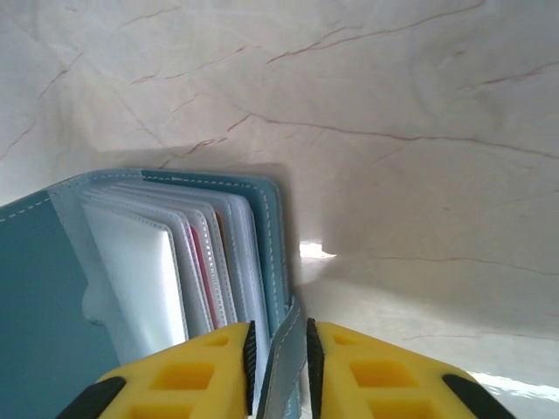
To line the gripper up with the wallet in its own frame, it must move 0.2 inches up.
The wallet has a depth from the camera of 4.6 inches.
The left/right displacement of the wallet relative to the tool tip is 2.1 inches to the left.
